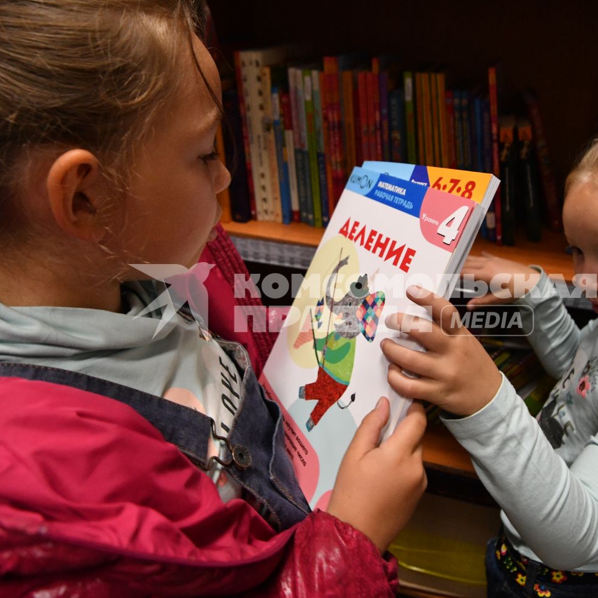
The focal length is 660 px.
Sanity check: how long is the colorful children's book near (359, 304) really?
26.0cm

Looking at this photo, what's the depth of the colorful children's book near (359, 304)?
49.7cm

